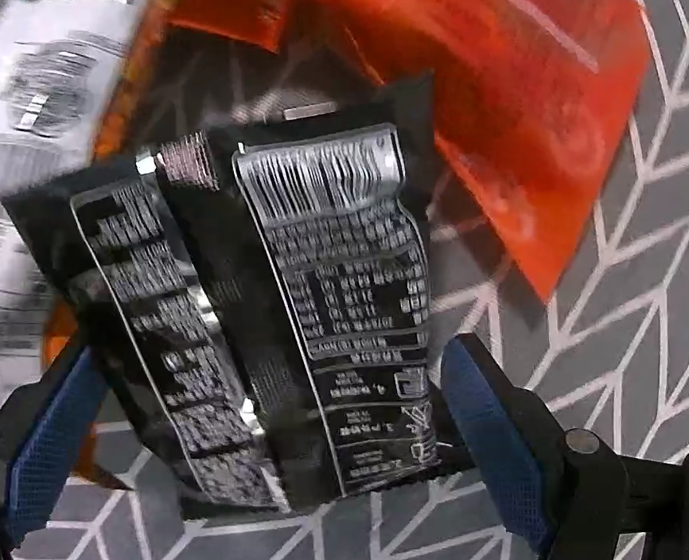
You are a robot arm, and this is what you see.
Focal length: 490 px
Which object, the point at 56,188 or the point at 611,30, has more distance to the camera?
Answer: The point at 611,30 is farther.
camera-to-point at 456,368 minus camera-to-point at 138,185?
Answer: 2.9 cm farther.
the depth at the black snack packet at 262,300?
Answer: Approximately 9.1 cm.
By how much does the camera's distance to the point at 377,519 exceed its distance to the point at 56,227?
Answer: Depth difference is 5.7 cm.
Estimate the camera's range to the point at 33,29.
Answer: I'd estimate 9.5 cm.
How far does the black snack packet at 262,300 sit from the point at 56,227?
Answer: 4.3 cm
